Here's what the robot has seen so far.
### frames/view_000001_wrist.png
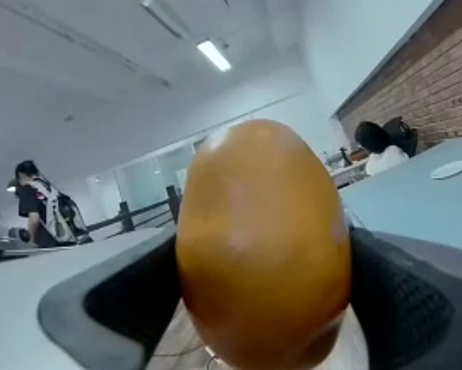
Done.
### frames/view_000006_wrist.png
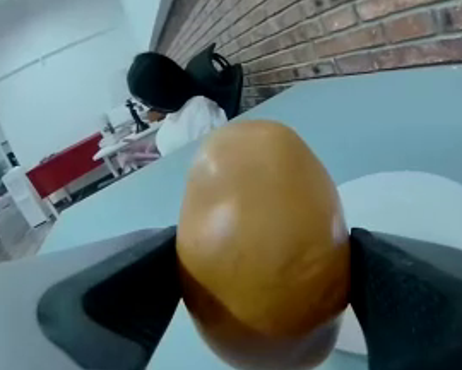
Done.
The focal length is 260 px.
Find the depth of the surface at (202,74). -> approximately 95 centimeters
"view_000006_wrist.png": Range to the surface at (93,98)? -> approximately 366 centimeters
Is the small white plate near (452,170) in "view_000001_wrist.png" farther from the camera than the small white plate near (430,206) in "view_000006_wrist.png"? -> yes
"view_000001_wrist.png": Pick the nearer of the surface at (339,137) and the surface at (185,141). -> the surface at (339,137)
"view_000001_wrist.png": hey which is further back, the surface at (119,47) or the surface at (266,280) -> the surface at (119,47)
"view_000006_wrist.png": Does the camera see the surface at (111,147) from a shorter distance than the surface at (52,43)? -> yes
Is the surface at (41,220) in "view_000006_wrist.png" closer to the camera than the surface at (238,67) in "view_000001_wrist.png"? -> yes
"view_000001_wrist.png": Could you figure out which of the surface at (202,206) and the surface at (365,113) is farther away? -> the surface at (365,113)
